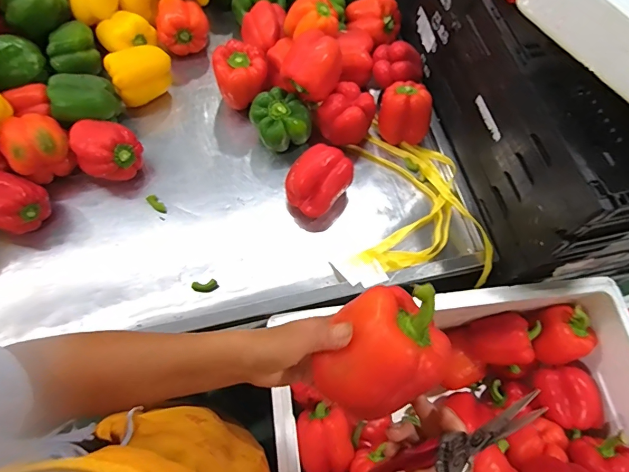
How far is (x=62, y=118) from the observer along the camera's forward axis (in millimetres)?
643

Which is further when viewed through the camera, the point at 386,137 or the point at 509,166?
the point at 386,137

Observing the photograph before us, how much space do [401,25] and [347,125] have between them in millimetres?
269

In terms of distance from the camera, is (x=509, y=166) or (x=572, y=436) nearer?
(x=509, y=166)

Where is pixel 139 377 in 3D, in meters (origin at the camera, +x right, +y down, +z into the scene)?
(-0.153, 0.123, 0.357)

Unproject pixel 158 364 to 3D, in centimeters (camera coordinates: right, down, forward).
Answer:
(-13.6, 11.2, 35.6)

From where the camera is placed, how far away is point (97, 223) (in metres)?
0.646

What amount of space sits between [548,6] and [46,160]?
69.1cm

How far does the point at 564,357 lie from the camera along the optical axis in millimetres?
640

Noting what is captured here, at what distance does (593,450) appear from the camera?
59.6cm

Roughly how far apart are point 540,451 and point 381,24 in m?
0.740

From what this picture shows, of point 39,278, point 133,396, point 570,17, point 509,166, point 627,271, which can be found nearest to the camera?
point 133,396

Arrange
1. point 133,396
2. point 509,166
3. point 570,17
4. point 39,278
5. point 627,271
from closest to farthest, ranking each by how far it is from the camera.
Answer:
point 133,396, point 570,17, point 509,166, point 39,278, point 627,271

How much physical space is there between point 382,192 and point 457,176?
0.405 ft

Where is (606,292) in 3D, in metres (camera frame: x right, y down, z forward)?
(0.433, 0.084, 0.613)

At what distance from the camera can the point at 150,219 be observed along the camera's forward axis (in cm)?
64.9

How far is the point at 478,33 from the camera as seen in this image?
0.568 meters

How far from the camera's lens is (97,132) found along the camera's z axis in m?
0.621

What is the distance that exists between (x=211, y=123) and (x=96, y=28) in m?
0.267

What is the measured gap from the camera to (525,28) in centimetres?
55.3

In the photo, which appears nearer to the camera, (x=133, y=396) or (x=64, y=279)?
(x=133, y=396)

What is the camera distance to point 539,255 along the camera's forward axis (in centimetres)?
54.1

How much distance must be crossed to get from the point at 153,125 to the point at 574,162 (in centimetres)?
65.1
